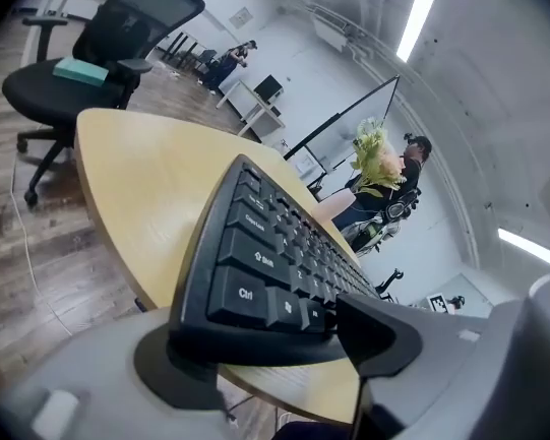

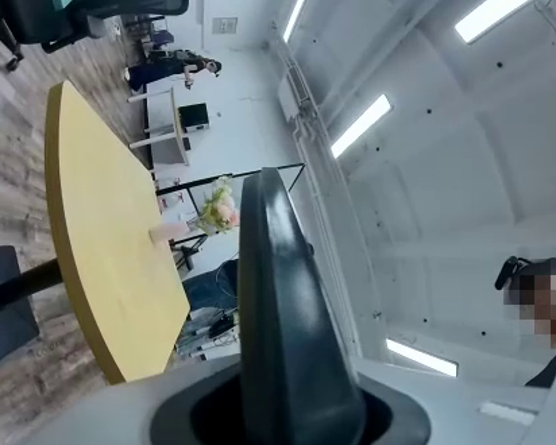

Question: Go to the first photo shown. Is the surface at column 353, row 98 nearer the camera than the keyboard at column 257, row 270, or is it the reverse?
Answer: That would be the keyboard at column 257, row 270.

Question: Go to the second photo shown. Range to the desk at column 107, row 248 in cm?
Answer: It's 34.5 centimetres away.

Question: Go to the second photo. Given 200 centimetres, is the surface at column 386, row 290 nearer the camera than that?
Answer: No

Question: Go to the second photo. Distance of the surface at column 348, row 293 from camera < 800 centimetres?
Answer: Yes

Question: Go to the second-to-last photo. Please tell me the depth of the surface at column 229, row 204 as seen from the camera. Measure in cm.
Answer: Depth: 10.0 centimetres.

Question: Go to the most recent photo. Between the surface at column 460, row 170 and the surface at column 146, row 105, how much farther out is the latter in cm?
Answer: Looks like 154.3 centimetres.

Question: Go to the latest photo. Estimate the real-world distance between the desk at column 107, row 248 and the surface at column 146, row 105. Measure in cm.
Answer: It comes to 472.8 centimetres.

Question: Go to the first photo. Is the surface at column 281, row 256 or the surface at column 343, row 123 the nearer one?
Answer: The surface at column 281, row 256, it seems.

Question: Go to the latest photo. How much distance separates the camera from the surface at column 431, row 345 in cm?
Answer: Close to 269.7 centimetres.

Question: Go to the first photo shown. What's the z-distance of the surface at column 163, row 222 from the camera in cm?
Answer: Roughly 11.6 centimetres.

